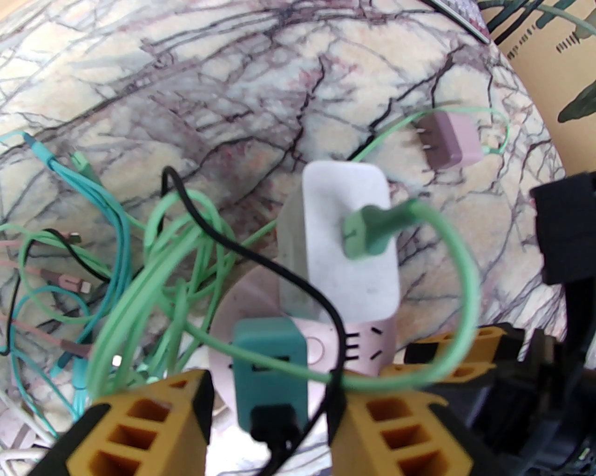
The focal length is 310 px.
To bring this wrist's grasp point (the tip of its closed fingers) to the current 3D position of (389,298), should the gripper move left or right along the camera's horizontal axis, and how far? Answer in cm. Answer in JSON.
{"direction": "right", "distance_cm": 4.9}

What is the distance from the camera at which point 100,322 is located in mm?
152

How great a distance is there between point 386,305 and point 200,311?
103 mm

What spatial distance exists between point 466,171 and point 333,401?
221 mm

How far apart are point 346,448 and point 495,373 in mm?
75

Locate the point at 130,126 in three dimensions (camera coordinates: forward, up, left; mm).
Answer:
(177, 66, 92)

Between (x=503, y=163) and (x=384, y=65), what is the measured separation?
14.9 cm

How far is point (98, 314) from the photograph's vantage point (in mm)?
142

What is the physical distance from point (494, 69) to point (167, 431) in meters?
0.43

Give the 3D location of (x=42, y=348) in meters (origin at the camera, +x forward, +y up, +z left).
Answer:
(0.144, -0.076, 0.148)

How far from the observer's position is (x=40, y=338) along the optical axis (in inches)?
5.71

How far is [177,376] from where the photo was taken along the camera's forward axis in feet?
0.26

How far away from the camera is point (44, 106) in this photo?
6.63 inches

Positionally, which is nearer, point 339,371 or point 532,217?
point 339,371

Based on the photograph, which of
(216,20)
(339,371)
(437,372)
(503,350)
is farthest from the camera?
(216,20)

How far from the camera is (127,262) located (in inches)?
5.95

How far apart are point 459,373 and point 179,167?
0.19m

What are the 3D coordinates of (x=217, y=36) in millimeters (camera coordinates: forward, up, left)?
(199, 147, 42)

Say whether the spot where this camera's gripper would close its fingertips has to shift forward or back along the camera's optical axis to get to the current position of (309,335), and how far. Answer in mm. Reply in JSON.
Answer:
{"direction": "forward", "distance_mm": 55}

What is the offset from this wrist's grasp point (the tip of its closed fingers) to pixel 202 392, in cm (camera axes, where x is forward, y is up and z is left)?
(-1.3, -0.1, 1.5)

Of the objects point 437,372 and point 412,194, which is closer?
point 437,372

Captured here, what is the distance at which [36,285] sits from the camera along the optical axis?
0.493 feet

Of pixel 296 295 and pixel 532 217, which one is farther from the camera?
pixel 532 217

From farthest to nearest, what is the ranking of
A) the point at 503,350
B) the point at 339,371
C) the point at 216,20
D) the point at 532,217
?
the point at 532,217
the point at 216,20
the point at 503,350
the point at 339,371

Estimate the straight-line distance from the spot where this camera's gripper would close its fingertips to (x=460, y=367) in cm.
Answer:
9.2

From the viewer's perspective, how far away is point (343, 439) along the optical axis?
66mm

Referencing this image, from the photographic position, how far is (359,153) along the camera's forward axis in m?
0.20
